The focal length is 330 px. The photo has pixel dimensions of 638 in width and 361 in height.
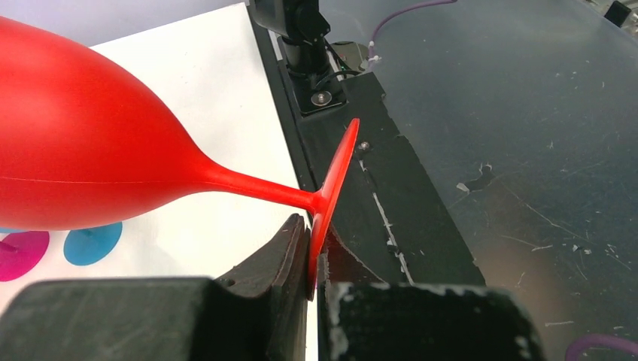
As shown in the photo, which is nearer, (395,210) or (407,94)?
(395,210)

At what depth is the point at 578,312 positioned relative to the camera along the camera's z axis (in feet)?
0.99

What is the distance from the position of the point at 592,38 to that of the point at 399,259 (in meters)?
0.47

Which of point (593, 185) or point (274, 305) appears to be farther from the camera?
point (593, 185)

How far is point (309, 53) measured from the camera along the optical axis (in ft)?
1.50

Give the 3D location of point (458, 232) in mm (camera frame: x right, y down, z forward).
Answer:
(148, 52, 356)

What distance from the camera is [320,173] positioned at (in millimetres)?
419

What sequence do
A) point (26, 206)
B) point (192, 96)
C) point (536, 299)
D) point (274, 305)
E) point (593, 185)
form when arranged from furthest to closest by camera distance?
point (192, 96), point (593, 185), point (536, 299), point (26, 206), point (274, 305)

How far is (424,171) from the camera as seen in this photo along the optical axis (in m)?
0.40

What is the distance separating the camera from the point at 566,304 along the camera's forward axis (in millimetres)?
308

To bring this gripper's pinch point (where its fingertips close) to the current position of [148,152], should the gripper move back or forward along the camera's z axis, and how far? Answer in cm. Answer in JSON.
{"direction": "back", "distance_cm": 4.1}

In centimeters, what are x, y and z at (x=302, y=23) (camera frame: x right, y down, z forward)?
(-2.6, -19.6, 39.6)

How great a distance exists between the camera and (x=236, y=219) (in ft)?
1.31

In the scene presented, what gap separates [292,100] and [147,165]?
40.5cm

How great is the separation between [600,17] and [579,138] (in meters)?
0.27

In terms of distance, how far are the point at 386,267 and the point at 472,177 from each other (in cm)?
15.4

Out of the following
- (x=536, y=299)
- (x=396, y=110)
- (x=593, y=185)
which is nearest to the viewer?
(x=536, y=299)

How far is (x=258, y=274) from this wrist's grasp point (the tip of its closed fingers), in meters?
0.07

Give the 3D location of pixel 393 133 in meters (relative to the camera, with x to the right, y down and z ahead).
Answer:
(0.093, -0.068, 0.437)

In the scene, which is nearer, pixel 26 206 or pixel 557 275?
pixel 26 206

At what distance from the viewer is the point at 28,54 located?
9.4cm

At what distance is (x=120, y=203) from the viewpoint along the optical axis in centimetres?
11.0

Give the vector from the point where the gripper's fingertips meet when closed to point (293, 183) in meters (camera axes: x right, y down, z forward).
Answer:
(-0.034, -0.017, 0.268)

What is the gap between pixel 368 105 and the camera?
469 mm

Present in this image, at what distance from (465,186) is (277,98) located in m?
0.30

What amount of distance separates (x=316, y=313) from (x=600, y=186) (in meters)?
0.45

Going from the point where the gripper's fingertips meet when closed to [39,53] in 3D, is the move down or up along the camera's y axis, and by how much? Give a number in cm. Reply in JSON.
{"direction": "up", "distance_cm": 5.6}
